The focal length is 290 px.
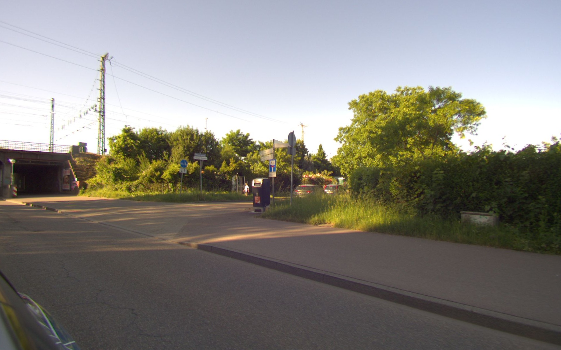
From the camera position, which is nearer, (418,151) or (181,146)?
(418,151)

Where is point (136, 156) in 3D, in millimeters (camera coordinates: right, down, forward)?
(-20656, -2551, 43026)

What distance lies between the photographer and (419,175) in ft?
30.4

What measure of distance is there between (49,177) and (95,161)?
37.4 ft

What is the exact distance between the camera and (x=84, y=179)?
3780cm

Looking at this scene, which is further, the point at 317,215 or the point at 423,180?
the point at 317,215

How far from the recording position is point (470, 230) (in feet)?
24.0

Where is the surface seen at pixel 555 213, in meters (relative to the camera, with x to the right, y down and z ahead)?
(6.03, 0.83, 6.30)

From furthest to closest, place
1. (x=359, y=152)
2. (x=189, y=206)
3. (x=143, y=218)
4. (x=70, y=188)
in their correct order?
(x=70, y=188)
(x=359, y=152)
(x=189, y=206)
(x=143, y=218)

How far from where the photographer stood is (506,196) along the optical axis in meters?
7.01

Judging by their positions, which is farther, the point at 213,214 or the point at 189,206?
the point at 189,206

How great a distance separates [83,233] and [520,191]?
12354 mm

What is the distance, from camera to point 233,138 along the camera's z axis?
191 feet

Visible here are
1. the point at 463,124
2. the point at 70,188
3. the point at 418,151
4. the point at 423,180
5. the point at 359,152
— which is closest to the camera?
the point at 423,180

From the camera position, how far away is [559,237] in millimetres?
6030

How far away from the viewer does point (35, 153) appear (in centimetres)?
3838

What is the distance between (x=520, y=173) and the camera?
6967 millimetres

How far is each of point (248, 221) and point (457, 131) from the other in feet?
26.3

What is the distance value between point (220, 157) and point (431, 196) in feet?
132

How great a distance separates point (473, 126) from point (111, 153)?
142 feet

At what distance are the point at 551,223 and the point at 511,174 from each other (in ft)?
4.30

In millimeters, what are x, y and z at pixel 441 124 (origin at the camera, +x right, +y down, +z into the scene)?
(5563, -1623, 9834)

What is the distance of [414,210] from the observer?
350 inches
